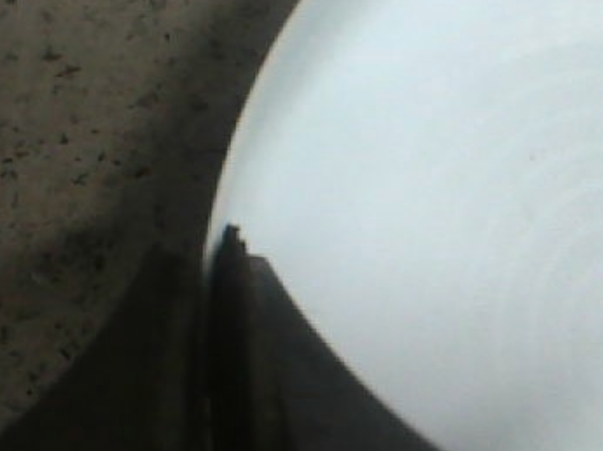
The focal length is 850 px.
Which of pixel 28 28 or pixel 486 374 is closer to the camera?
pixel 28 28

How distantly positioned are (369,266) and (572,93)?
0.199 ft

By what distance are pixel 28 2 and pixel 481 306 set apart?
10.4cm

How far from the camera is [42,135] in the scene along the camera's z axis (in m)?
0.149

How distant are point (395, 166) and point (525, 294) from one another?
1.41 inches

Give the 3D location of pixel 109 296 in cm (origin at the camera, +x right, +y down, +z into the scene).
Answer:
(-3.4, 1.2, 15.0)

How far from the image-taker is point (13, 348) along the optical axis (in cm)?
14.3

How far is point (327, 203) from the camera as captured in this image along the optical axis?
6.44 inches

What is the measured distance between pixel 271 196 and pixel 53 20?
0.052 metres

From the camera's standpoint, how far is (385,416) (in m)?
0.085

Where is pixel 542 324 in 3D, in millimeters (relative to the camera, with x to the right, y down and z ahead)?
(47, 19, 179)

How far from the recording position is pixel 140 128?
156 millimetres

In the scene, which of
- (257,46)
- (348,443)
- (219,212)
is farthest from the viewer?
(257,46)

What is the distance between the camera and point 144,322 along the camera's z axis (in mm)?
101

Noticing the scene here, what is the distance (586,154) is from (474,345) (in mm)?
48

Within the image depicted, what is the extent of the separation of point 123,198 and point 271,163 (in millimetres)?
28

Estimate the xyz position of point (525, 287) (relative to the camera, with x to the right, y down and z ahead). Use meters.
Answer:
(0.044, 0.012, 0.178)

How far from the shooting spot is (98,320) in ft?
0.486

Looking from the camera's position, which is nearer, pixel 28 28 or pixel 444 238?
pixel 28 28

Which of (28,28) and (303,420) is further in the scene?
(28,28)

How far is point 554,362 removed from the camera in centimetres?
17.9

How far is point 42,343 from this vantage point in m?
0.144

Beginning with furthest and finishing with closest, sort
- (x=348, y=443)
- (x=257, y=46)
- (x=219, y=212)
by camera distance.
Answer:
(x=257, y=46)
(x=219, y=212)
(x=348, y=443)
